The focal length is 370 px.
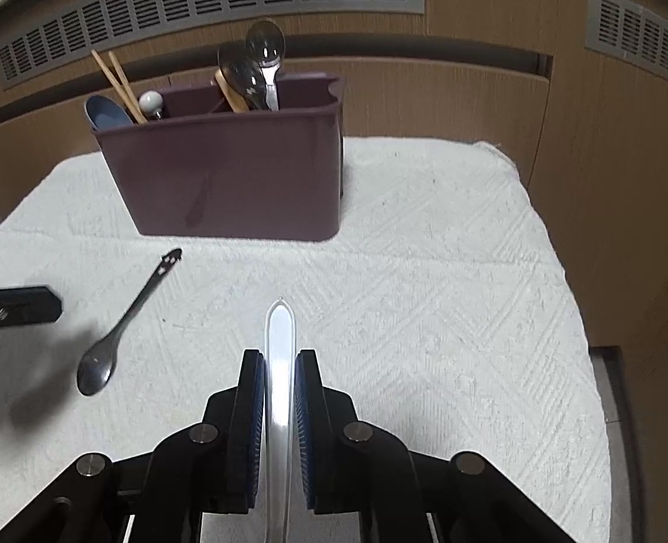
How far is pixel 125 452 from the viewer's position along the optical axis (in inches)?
6.25

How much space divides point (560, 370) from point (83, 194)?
1.572 feet

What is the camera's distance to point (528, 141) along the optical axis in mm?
378

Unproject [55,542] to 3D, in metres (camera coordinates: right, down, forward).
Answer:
(-0.048, 0.052, 0.039)

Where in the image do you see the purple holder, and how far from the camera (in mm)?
(233, 173), 236 mm

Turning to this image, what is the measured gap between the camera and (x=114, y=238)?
0.287 meters

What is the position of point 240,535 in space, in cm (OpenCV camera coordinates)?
(-3.8, 12.3, 13.5)

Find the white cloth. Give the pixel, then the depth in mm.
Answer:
[430, 280], 245 mm

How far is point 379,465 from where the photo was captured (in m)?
0.069

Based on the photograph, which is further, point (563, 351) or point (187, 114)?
point (187, 114)

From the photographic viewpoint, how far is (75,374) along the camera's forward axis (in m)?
0.189

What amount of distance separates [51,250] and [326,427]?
33.7 centimetres

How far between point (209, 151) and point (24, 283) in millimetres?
222

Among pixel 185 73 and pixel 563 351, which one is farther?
pixel 185 73

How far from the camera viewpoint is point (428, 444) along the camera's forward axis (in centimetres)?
16.7

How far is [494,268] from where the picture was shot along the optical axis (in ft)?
0.818

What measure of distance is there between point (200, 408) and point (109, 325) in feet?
0.328

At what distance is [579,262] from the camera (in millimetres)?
489

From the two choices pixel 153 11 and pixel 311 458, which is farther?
pixel 153 11

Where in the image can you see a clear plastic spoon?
(280, 328)

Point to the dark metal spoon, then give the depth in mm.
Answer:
(98, 366), 195 mm
